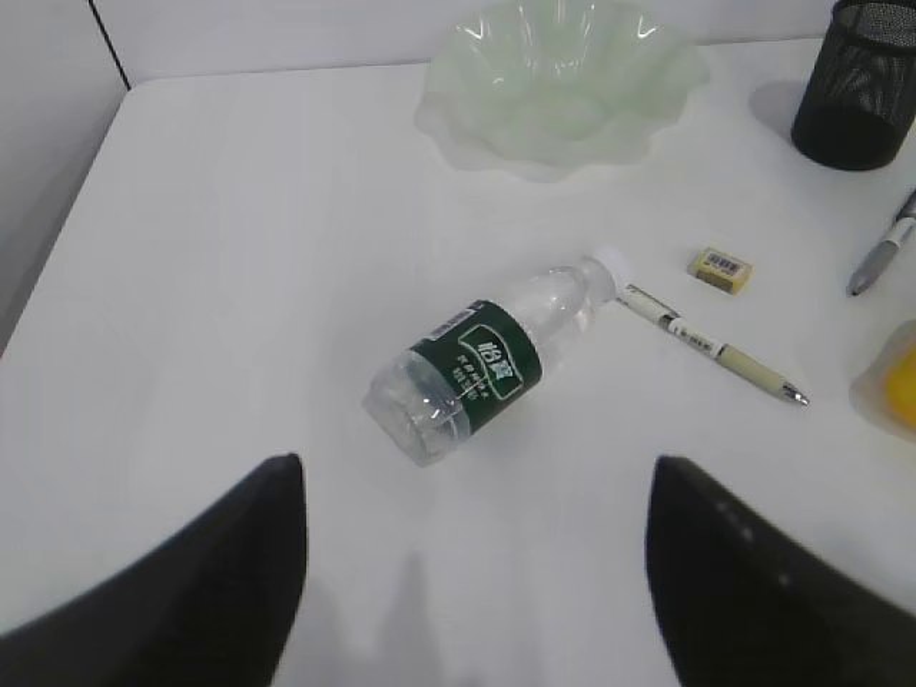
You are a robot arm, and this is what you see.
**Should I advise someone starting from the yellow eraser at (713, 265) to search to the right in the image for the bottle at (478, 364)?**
no

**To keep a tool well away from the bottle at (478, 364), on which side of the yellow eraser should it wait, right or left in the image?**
right

